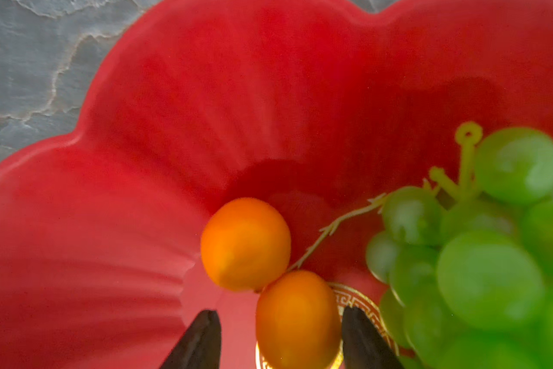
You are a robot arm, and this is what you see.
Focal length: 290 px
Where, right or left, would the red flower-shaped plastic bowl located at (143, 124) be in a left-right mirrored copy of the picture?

right

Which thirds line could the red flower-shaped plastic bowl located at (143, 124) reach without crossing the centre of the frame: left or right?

left

